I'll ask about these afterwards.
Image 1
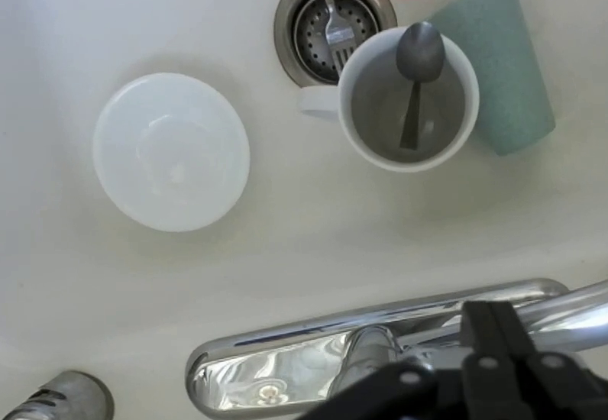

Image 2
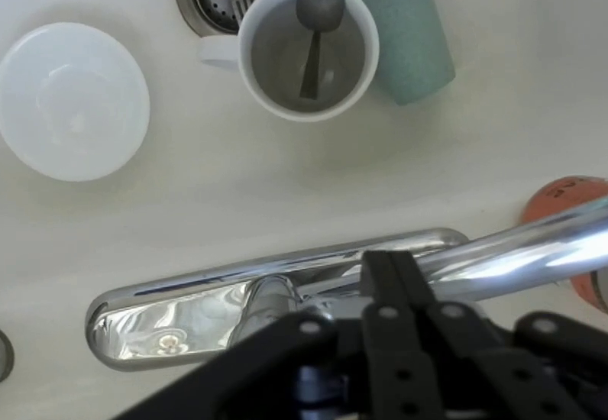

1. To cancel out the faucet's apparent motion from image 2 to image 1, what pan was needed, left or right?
Right.
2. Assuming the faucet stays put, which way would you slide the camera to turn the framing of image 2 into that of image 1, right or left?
Left.
